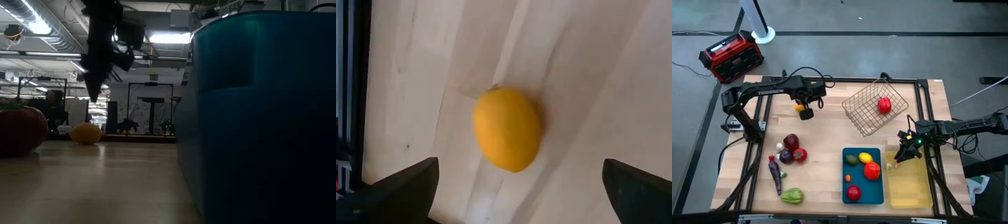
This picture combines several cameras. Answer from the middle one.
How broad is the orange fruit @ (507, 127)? 57 mm
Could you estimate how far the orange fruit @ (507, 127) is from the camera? 189 mm
